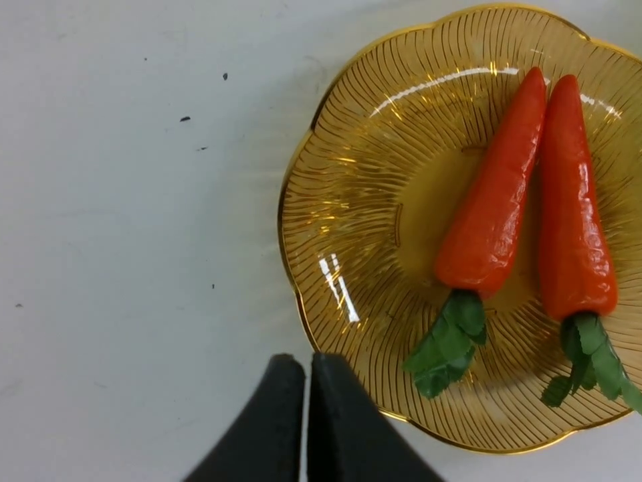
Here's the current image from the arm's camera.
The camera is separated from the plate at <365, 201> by 37 centimeters.
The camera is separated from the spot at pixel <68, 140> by 37 centimeters.
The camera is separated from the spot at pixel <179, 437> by 36 centimeters.
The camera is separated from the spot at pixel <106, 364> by 36 centimeters.
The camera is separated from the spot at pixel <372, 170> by 37 centimeters.
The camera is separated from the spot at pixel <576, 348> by 34 centimeters.
